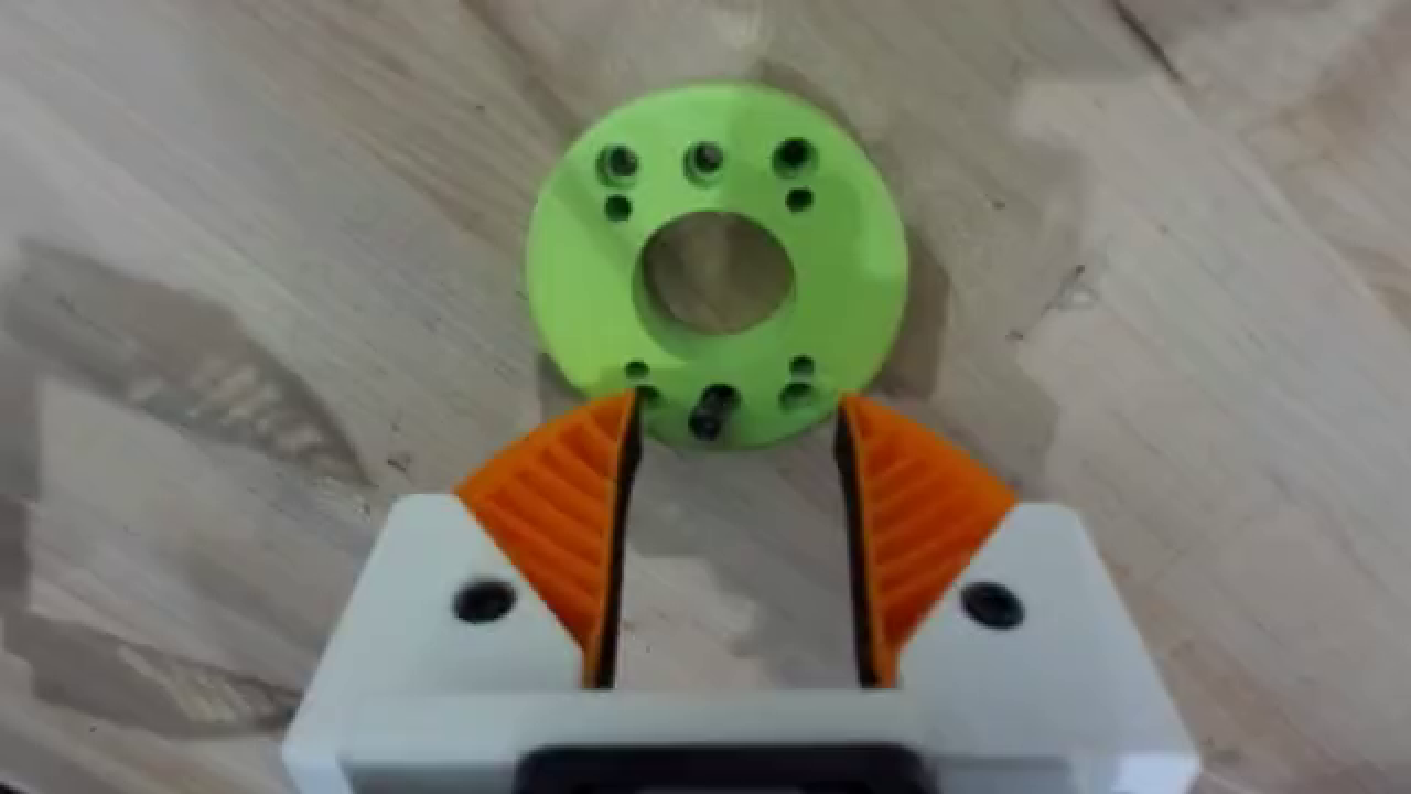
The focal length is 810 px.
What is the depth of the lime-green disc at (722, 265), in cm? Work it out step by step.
Actual size: about 8.6 cm
Endpoints: (528, 265), (905, 265)
Size in pixels = 905 - 528 = 377 px
Distance from the camera = focal length * actual size / size in pixels = 810 * 8.6 / 377 = 18.5 cm
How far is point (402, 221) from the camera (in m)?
0.203
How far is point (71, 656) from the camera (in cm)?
28.5
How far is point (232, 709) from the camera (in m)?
0.292
